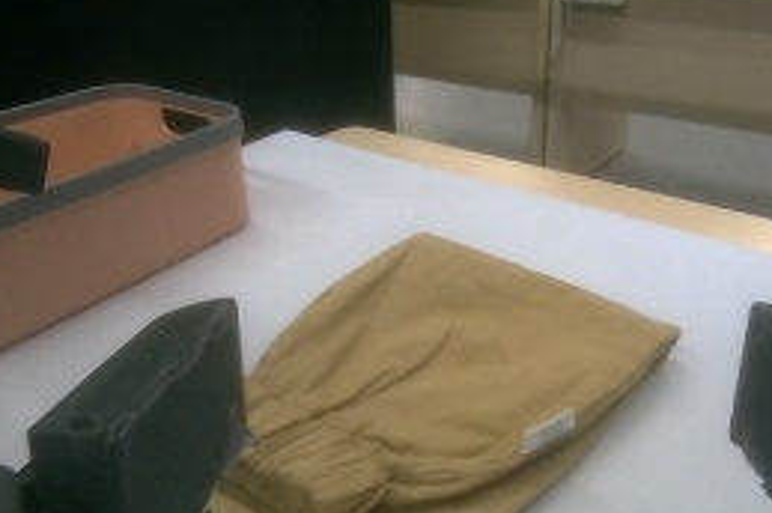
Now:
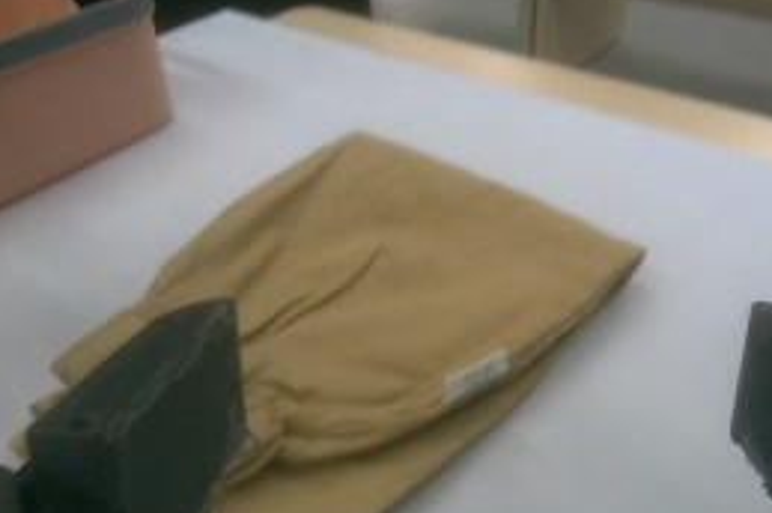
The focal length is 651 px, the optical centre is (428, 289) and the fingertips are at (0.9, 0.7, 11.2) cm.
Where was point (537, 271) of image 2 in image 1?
[589, 348]
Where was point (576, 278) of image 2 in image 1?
[624, 353]
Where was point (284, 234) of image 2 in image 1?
[367, 318]
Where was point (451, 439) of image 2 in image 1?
[528, 487]
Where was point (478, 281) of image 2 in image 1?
[539, 356]
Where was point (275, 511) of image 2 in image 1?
out of view
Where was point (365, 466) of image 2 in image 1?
[457, 509]
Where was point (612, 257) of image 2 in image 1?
[653, 335]
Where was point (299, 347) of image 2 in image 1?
[393, 410]
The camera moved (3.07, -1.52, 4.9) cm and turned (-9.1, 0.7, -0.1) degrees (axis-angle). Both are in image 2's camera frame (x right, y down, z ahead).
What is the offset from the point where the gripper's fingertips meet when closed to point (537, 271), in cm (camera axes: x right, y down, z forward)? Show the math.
In image 1: (589, 348)
Lens distortion: small
Corrected for the turn = (589, 348) rotated by (9.1, -0.7, 0.1) degrees = (580, 245)
Disparity in x = 580 − 537 = 43 px
Pixels from centre = 580 − 428 = 152 px
Depth = (focal length × move right − pixels from centre × move ahead) / disparity = (651 × 3.07 − 152 × 4.9) / 43 = (1998.57 − 744.8) / 43 = 1253.77 / 43 = 29.2 cm
Right of the camera = (x − centre x) × depth / focal length = (537 − 428) × 29.2 / 651 = 4.9 cm
Down from the camera = (y − centre y) × depth / focal length = (271 − 289) × 29.2 / 651 = -0.8 cm
From the fingertips = (right, down, depth) − fingertips = (4.9, -0.8, 29.2) − (0.9, 0.7, 11.2) = (4.0, -1.5, 18.0) cm
If I closed now, would that point be between the fingertips? no
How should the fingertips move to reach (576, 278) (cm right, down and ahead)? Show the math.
In image 1: (624, 353)
Lens distortion: small
Corrected for the turn = (624, 353) rotated by (9.1, -0.7, 0.1) degrees = (615, 250)
Disparity in x = 615 − 576 = 39 px
Pixels from centre = 615 − 428 = 187 px
Depth = (focal length × move right − pixels from centre × move ahead) / disparity = (651 × 3.07 − 187 × 4.9) / 39 = (1998.57 − 916.3) / 39 = 1082.27 / 39 = 27.8 cm
Right of the camera = (x − centre x) × depth / focal length = (576 − 428) × 27.8 / 651 = 6.3 cm
Down from the camera = (y − centre y) × depth / focal length = (278 − 289) × 27.8 / 651 = -0.5 cm
From the fingertips = (right, down, depth) − fingertips = (6.3, -0.5, 27.8) − (0.9, 0.7, 11.2) = (5.4, -1.2, 16.6) cm
If I closed now, would that point be between the fingertips? no
